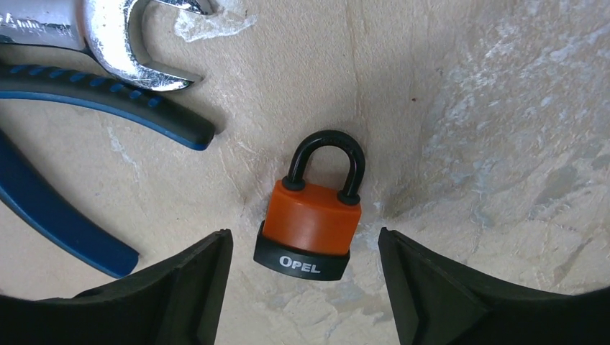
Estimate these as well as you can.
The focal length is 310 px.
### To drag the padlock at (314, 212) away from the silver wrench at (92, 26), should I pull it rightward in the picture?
Yes

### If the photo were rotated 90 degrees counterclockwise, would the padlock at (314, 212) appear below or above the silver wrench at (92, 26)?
Above

